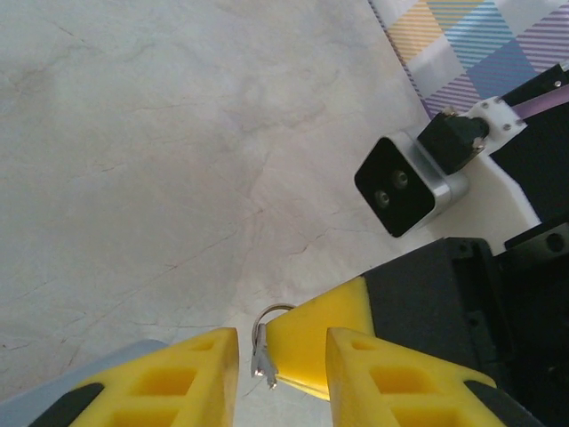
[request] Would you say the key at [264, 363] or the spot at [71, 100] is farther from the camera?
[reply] The spot at [71, 100].
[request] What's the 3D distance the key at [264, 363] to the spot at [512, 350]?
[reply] ~7.8 centimeters.
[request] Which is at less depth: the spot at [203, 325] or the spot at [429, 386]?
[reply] The spot at [429, 386].
